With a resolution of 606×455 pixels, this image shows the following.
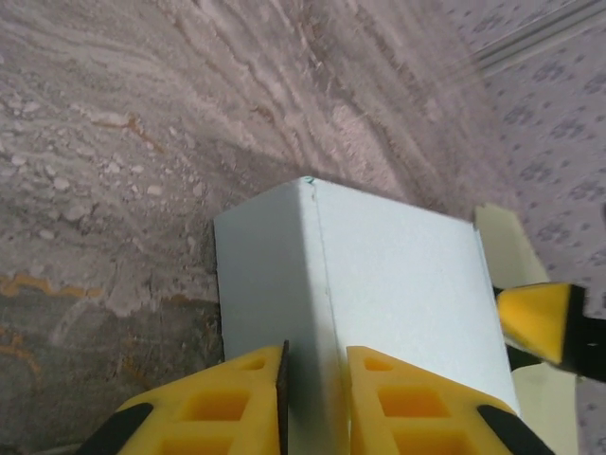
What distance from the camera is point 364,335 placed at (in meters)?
0.102

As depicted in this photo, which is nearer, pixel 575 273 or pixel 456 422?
pixel 456 422

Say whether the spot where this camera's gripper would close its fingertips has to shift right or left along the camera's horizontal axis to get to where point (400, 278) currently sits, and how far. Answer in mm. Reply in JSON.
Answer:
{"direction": "right", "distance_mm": 30}

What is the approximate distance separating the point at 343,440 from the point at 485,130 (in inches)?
22.56

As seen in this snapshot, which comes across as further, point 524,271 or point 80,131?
point 524,271

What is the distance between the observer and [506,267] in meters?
0.361

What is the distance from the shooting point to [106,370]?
0.291 ft

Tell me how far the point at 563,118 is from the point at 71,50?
2.526ft

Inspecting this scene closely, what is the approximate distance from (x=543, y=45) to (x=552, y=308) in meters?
0.631

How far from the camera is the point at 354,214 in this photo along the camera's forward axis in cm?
11.5

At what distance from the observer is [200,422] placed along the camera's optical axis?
0.058m

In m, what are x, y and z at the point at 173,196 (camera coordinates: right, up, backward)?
(-0.042, 0.010, -0.115)

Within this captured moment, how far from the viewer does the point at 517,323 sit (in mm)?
256

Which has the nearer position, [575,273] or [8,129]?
[8,129]

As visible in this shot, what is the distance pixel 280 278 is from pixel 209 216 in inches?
1.53

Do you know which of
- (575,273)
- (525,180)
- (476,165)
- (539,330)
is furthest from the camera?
(525,180)

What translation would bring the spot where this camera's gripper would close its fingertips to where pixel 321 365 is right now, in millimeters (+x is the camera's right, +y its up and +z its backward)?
(2, 3, 6)

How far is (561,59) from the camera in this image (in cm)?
66.5

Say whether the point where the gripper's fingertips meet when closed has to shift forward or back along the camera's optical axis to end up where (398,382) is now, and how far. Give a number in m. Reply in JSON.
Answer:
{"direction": "back", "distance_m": 0.023}

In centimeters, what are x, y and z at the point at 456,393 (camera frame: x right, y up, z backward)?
(2.7, -3.0, -6.6)

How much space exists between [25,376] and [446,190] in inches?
12.65

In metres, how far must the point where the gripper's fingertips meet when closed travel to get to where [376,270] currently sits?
0.037

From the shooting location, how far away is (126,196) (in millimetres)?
103

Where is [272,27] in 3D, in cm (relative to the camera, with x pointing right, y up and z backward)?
(-1.7, 9.8, -18.1)

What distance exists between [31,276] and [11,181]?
0.022 m

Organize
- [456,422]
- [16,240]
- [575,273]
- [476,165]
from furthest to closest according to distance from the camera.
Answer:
[575,273]
[476,165]
[16,240]
[456,422]

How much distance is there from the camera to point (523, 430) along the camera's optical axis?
5.5 centimetres
